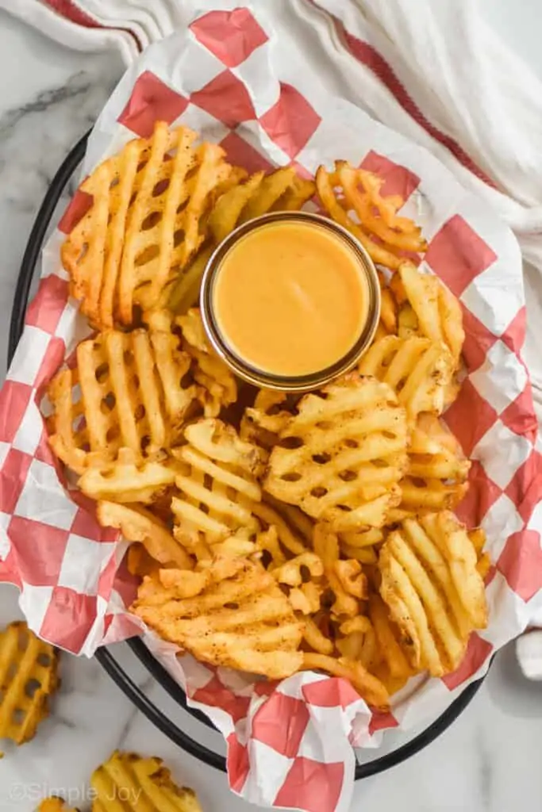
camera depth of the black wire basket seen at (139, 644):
620 millimeters
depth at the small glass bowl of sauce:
604 millimeters
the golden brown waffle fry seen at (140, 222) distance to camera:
601 millimeters
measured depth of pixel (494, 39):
647 millimeters
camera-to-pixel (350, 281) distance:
609 millimeters
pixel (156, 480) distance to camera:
592 millimeters
